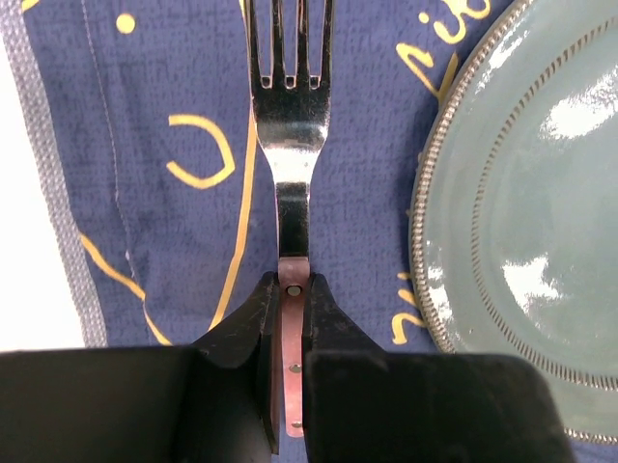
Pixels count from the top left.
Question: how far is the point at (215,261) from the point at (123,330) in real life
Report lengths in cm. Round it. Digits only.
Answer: 6

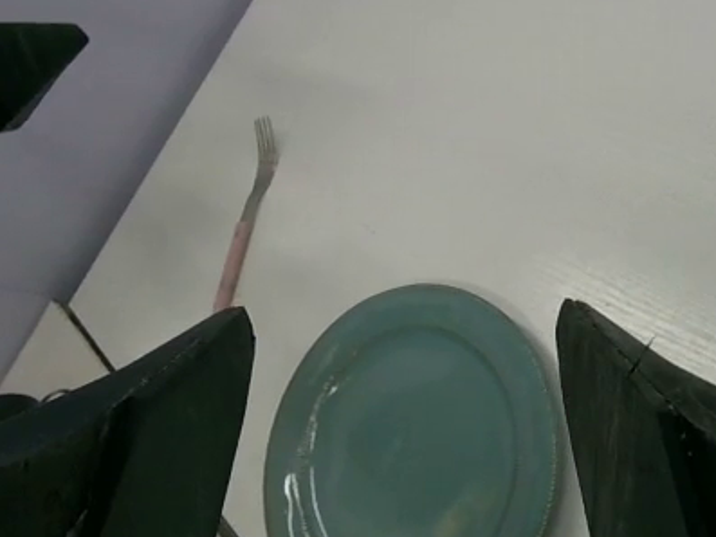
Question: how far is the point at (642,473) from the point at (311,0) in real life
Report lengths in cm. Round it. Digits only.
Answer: 70

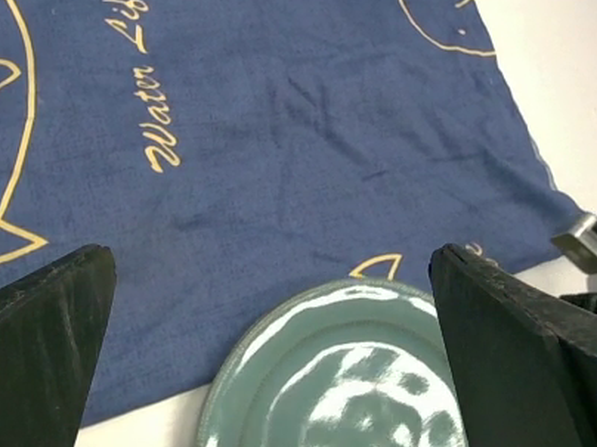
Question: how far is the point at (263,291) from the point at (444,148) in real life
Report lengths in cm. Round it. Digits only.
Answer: 22

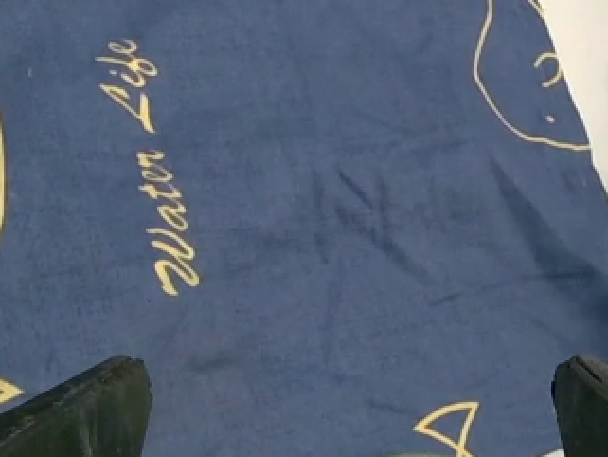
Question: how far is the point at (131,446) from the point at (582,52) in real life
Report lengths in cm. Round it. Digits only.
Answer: 62

